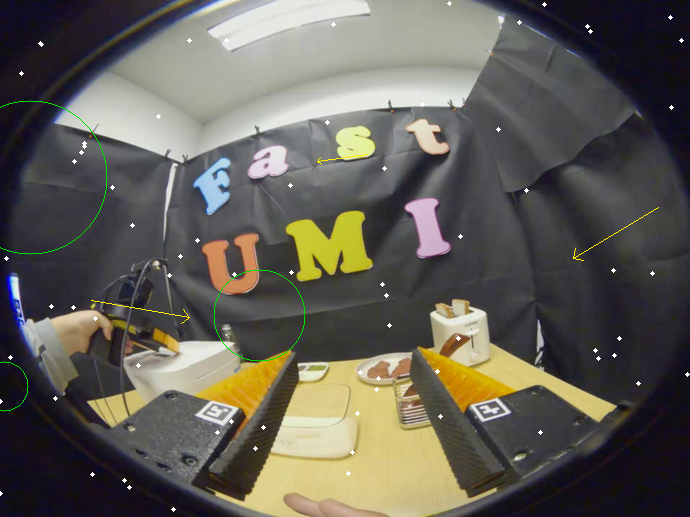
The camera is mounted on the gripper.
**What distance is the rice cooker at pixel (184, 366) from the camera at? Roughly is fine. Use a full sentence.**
The range from the camera to the rice cooker at pixel (184, 366) is 32 centimeters.

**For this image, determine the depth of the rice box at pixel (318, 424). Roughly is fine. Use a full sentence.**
Measured from the camera, the rice box at pixel (318, 424) is 35 centimeters away.

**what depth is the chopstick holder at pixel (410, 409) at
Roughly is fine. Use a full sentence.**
Looking through the camera, the chopstick holder at pixel (410, 409) is about 29 centimeters away.

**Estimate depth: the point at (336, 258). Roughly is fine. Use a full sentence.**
The camera is separated from the point at (336, 258) by 104 centimeters.

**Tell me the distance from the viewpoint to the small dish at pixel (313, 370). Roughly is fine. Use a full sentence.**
Relative to the camera, the small dish at pixel (313, 370) sits at a depth of 68 centimeters.

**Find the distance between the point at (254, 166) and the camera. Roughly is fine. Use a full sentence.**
The range from the camera to the point at (254, 166) is 110 centimeters.

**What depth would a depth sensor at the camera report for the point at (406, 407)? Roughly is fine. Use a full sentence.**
The point at (406, 407) has a depth from the camera of 30 centimeters.

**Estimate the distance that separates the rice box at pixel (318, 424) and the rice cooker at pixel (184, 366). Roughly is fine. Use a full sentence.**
distance from the rice box at pixel (318, 424) to the rice cooker at pixel (184, 366) is roughly 30 centimeters

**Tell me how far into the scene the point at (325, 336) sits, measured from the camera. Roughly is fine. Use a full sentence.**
The camera sees the point at (325, 336) at a depth of 100 centimeters.

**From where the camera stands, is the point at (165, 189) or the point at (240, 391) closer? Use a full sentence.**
Of the point at (165, 189) and the point at (240, 391), the one in front from the camera's view is the point at (240, 391).

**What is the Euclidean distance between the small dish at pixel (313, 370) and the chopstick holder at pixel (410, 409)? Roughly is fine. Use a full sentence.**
From the small dish at pixel (313, 370) to the chopstick holder at pixel (410, 409) it is 46 centimeters.

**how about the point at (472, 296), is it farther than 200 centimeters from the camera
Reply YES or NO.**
NO

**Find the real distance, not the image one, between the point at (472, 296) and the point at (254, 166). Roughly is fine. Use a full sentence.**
The point at (472, 296) and the point at (254, 166) sit about 134 centimeters from each other.

